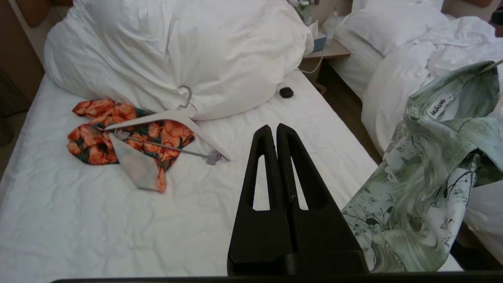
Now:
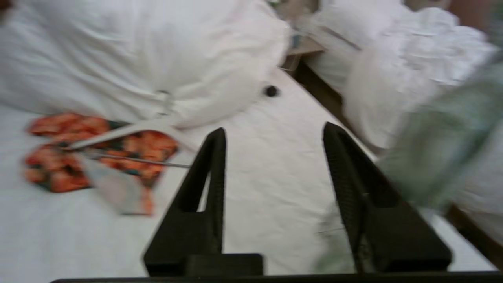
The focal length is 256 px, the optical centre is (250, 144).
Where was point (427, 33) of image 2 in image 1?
[459, 43]
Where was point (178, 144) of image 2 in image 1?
[193, 134]
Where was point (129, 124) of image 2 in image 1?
[154, 113]
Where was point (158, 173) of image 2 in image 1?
[172, 157]
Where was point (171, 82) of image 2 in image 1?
[192, 79]
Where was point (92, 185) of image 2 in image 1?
[118, 162]
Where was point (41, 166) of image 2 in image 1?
[80, 142]
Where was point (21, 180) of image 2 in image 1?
[64, 151]
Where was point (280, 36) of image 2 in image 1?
[299, 40]
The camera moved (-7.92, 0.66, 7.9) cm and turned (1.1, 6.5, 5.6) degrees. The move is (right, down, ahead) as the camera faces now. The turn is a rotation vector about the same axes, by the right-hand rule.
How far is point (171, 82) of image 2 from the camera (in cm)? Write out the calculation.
In image 1: (192, 79)
Lens distortion: small
Corrected for the turn = (192, 79) rotated by (-1.1, -6.5, -5.6) degrees = (155, 90)
Disparity in x = 155 - 171 = -16 px
Pixels from centre = 155 - 250 = -95 px
Depth = (focal length · move right - pixels from centre · move ahead) / disparity = (256 · (-7.92) - (-95) · 7.9) / (-16) = (-2027.52 - (-750.5)) / (-16) = -1277.02 / (-16) = 79.8 cm
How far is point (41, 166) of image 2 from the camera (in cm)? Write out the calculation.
In image 1: (80, 142)
Lens distortion: small
Corrected for the turn = (80, 142) rotated by (-1.1, -6.5, -5.6) degrees = (35, 167)
Disparity in x = 35 - 41 = -6 px, too small to triangulate
Depth by eye ≈ 65.8 cm
